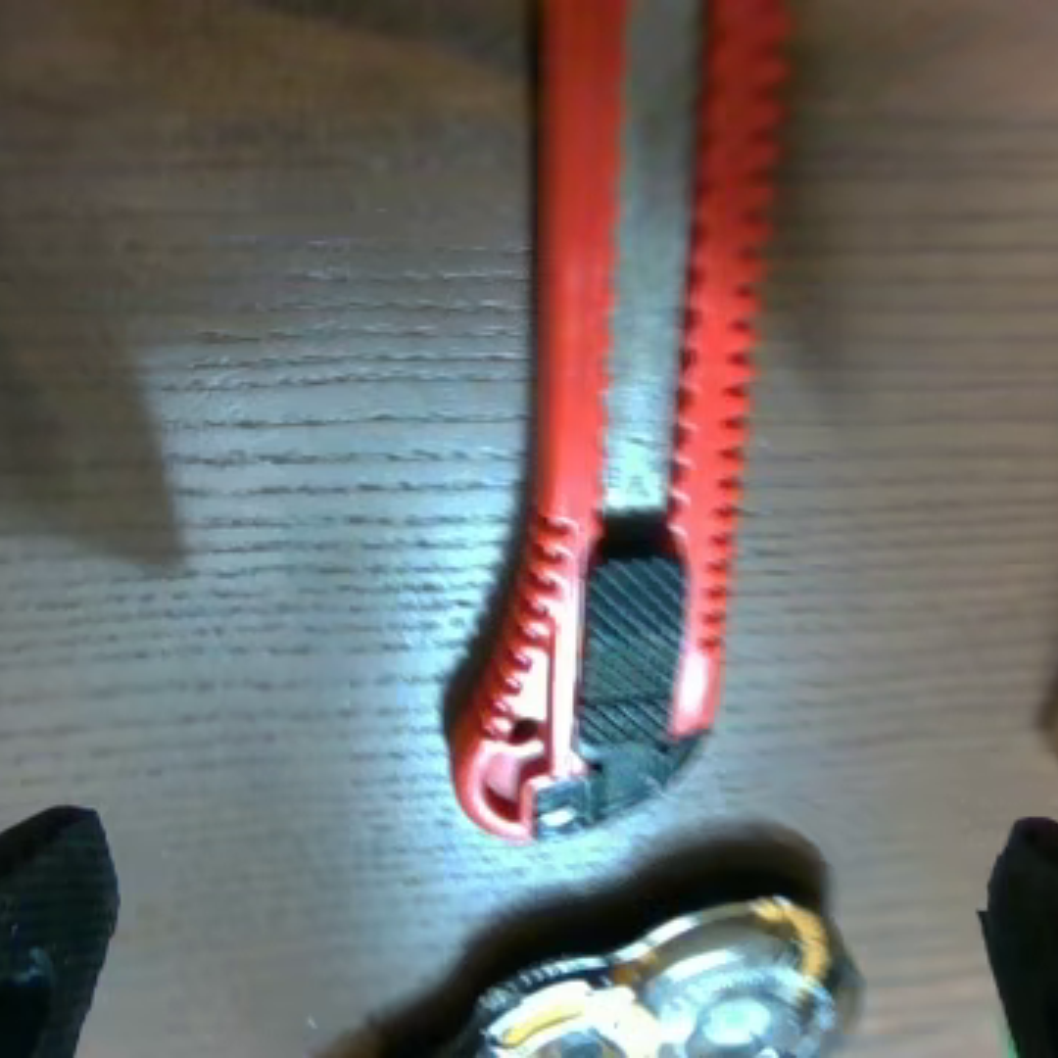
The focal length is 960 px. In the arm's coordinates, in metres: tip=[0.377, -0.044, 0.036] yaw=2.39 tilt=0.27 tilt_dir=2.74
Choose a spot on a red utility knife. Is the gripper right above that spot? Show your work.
Red utility knife: pixel (592, 700)
Going straight down, the gripper lands at: (463, 661)
Offset right in the picture ≈ 0.017 m
Offset up in the picture ≈ -0.006 m
Picture right, in the arm's axes = (cos(yaw), sin(yaw)) = (cos(2.39), sin(2.39)) = (-0.731, 0.683)
Picture up, in the arm's axes = (-sin(yaw), cos(yaw)) = (-0.683, -0.731)
Move = offset right * picture right + offset up * picture up = 0.017 * (-0.731, 0.683) + (-0.006) * (-0.683, -0.731) = (-0.008, 0.016) m
New position = tip + move = (0.377, -0.044) + (-0.008, 0.016) = (0.369, -0.028) m
Distance to move = sqrt((-0.008)^2 + 0.016^2) = 0.018 m
Lined up (within 0.02 m)? 0.018 < 0.02, so yes
